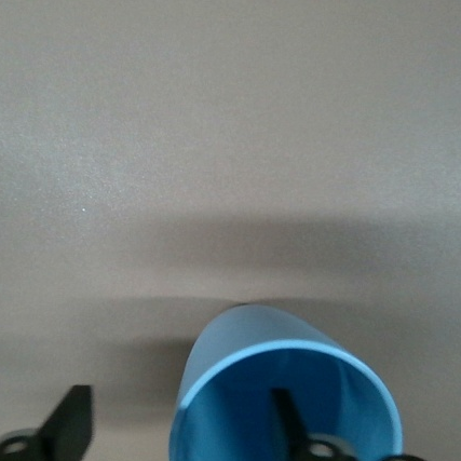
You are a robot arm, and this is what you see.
### How far are the fingers' ends from the blue cup at <257, 349>? Reply in plain English.
The distance separating the blue cup at <257, 349> from the fingertips is 2.0 in.

